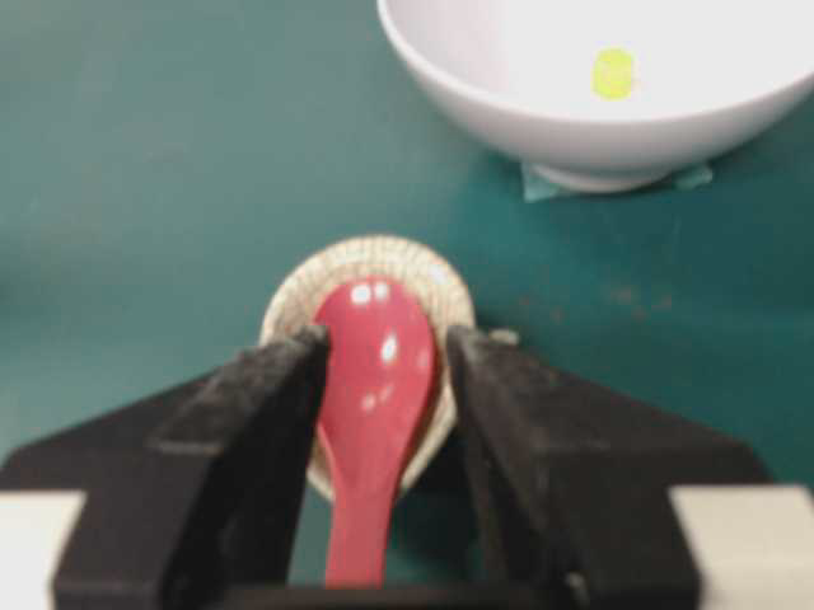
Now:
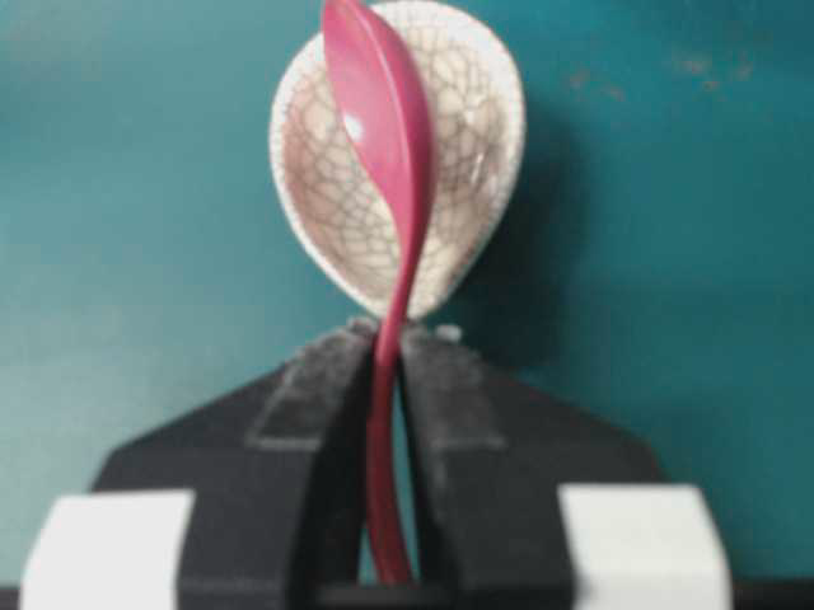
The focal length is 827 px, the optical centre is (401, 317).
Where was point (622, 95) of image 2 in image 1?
[562, 318]
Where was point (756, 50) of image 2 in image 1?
[674, 286]
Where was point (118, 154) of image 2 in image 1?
[125, 344]
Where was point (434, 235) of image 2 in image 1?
hidden
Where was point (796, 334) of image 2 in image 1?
hidden
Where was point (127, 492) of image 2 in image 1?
on the gripper
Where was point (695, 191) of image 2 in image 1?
hidden
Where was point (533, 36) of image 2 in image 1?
[490, 262]
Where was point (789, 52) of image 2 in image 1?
[701, 290]
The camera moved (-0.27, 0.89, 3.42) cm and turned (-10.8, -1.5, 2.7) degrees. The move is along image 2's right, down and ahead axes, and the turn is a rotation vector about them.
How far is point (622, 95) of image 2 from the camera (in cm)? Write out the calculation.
Same point in image 1: (562, 318)
Lens distortion: small
Without the rotation = (562, 318) rotated by (10.8, 1.5, -2.7) degrees = (584, 152)
Shift in y = 152 − 95 = 57 px
Pixels from centre = 152 − 317 = -165 px
Depth = (focal length × move down − pixels from centre × move ahead) / shift = (827 × 0.89 − (-165) × 3.42) / 57 = (736.03 − (-564.3)) / 57 = 1300.33 / 57 = 22.8 cm
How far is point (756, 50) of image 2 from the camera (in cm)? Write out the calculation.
Same point in image 1: (674, 286)
Lens distortion: small
Without the rotation = (674, 286) rotated by (10.8, 1.5, -2.7) degrees = (700, 112)
Shift in y = 112 − 50 = 62 px
Pixels from centre = 112 − 317 = -205 px
Depth = (focal length × move down − pixels from centre × move ahead) / shift = (827 × 0.89 − (-205) × 3.42) / 62 = (736.03 − (-701.1)) / 62 = 1437.13 / 62 = 23.2 cm
